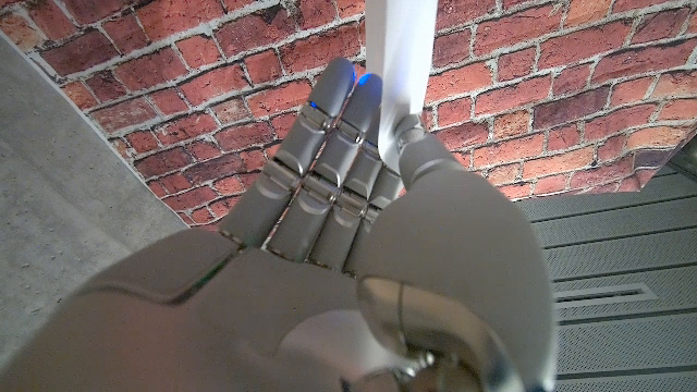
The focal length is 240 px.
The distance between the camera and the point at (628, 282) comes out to 1205 millimeters.
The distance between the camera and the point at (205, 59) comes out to 579 millimeters.
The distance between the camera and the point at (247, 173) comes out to 778 millimeters.
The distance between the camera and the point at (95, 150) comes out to 681 millimeters.
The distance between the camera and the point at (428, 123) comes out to 636 millimeters.
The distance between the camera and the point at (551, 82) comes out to 584 millimeters.
